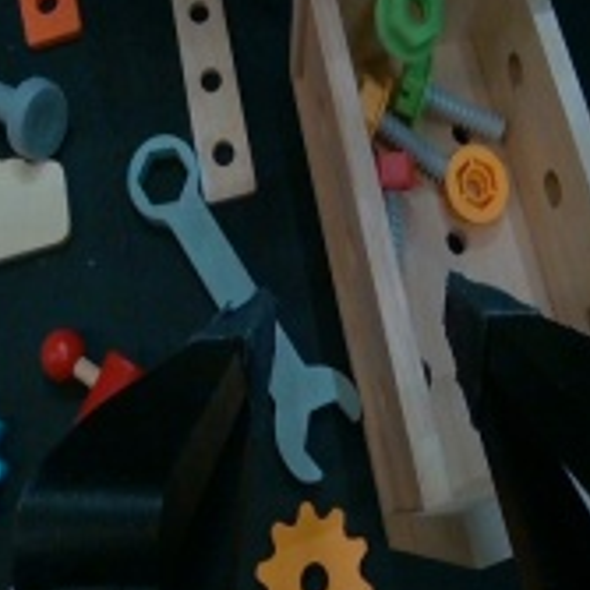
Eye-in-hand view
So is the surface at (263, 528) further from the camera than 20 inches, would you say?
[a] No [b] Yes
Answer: [a]
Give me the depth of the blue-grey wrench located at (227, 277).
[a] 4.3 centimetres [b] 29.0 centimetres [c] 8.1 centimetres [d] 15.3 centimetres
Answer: [b]
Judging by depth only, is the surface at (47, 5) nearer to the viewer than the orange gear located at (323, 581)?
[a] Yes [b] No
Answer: [b]
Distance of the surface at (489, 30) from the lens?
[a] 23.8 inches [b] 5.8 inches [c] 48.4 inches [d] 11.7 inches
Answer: [d]
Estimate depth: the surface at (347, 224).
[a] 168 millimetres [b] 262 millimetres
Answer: [b]
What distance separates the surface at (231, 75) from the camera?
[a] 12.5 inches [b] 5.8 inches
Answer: [a]
